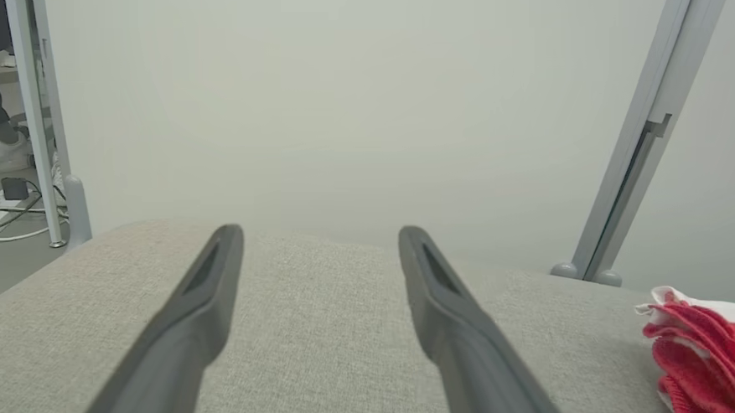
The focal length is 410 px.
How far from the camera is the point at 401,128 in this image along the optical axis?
68.4cm

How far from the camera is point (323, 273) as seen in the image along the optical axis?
0.38m

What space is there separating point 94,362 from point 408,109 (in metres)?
0.55

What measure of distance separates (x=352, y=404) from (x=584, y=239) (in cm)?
60.2

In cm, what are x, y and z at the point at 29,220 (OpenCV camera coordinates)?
(-102.8, 4.3, 115.6)

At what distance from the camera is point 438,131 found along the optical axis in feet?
2.22

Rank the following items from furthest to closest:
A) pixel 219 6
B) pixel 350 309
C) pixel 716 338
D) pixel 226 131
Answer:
1. pixel 226 131
2. pixel 219 6
3. pixel 350 309
4. pixel 716 338

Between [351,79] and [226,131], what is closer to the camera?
[351,79]

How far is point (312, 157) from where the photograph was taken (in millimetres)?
725

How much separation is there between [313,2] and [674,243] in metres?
0.69

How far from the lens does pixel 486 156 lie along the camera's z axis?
26.79 inches

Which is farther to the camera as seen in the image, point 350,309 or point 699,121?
point 699,121

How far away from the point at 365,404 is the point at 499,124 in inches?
20.54

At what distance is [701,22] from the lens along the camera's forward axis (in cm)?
57.1

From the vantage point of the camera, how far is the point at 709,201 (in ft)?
2.17

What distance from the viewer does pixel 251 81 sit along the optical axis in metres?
0.69

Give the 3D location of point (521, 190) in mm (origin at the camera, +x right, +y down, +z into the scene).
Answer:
(251, -26, 695)

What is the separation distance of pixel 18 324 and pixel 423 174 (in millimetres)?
573

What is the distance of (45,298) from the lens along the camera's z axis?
311 mm

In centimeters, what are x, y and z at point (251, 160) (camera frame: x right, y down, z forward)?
(-21.5, -8.5, 74.5)

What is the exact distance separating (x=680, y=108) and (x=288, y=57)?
0.59 metres

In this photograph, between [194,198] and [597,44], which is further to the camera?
[194,198]

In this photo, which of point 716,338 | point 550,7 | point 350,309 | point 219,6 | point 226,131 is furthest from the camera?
point 226,131
